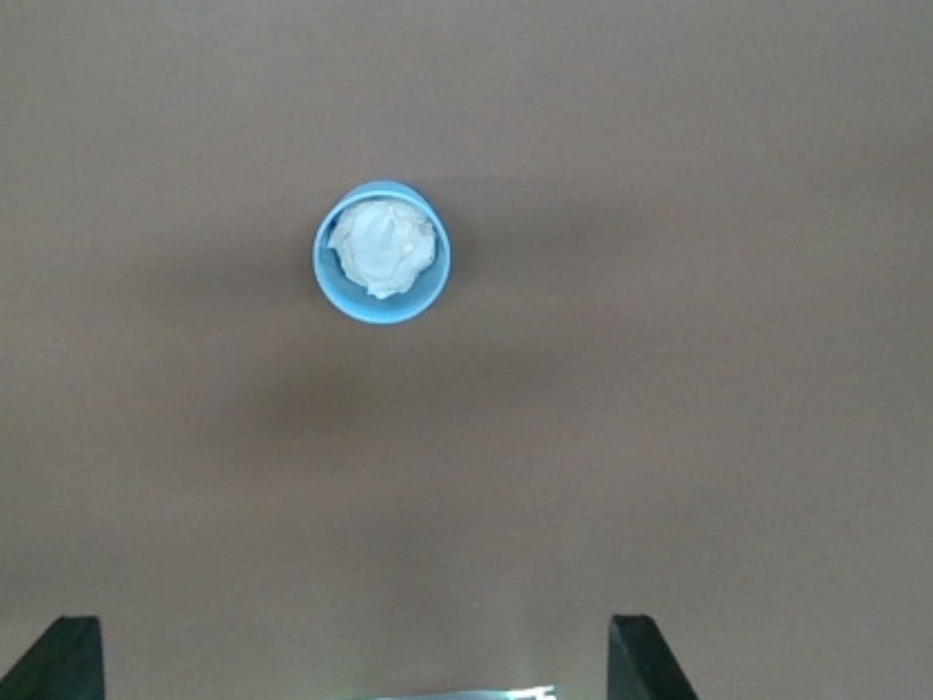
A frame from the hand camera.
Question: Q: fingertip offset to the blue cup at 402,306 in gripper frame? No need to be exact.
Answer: 0 cm right, 3 cm up, 37 cm forward

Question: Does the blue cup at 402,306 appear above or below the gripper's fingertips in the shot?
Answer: above

